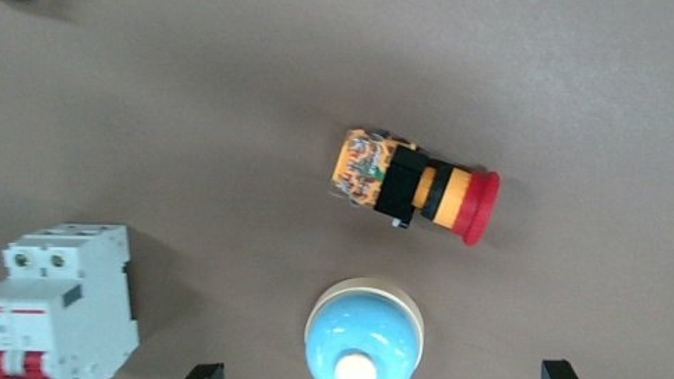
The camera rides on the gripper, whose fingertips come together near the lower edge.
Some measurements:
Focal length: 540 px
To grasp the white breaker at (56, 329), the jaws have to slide left.
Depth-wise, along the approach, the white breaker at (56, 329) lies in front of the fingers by 7 cm.
